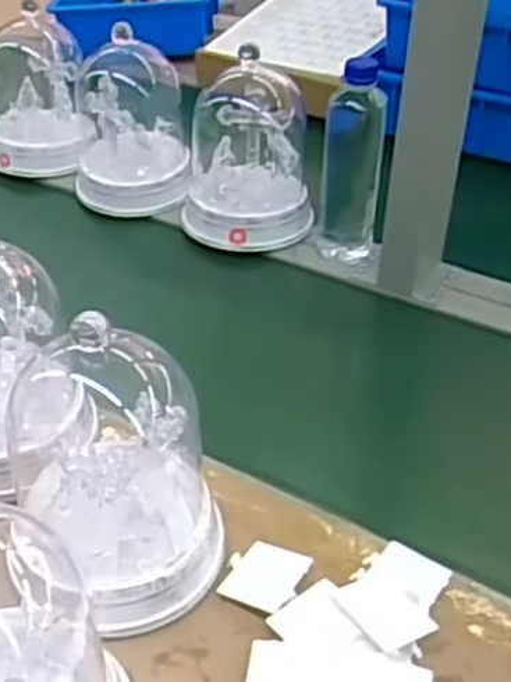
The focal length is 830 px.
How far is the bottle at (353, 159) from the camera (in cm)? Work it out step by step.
Edge pixels: (362, 55), (342, 262)
Real span ≈ 21.7 cm
Span in the image = √((362 − 342)² + (262 − 55)²) = 208 px
Depth = focal length × real span / span in the image = 830 × 21.7 / 208 = 86.6 cm
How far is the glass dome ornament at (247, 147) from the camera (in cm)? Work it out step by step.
Edge pixels: (248, 42), (248, 252)
Real span ≈ 23.6 cm
Span in the image = 252 − 42 = 210 px
Depth = focal length × real span / span in the image = 830 × 23.6 / 210 = 93.3 cm
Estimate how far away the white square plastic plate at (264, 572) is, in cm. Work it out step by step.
Edge pixels: (229, 560), (297, 586)
Real span ≈ 5.1 cm
Span in the image = √((297 − 229)² + (586 − 560)²) = 73 px
Depth = focal length × real span / span in the image = 830 × 5.1 / 73 = 58.0 cm
